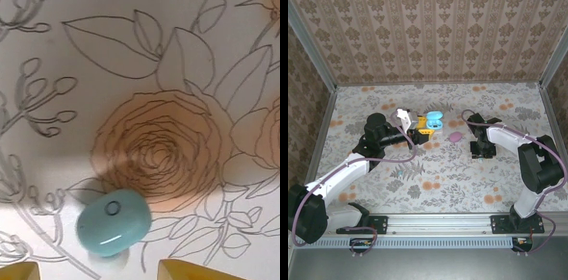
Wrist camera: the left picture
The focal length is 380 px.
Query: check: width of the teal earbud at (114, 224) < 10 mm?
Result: no
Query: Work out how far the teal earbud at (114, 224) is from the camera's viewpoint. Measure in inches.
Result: 4.1 in
